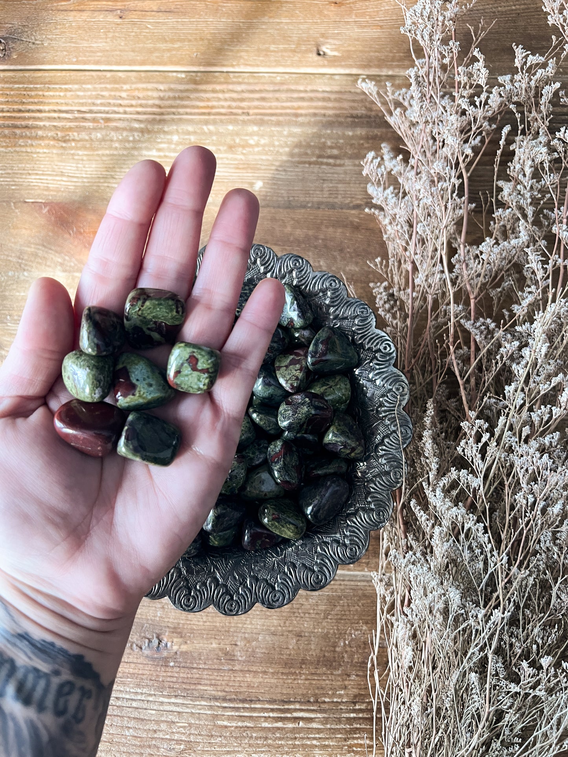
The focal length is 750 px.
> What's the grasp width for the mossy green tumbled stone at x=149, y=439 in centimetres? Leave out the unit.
2.4
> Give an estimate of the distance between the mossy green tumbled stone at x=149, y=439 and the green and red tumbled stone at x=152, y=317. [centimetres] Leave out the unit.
5.3
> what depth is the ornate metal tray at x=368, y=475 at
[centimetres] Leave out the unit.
33.4
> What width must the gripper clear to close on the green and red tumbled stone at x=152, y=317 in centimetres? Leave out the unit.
2.8
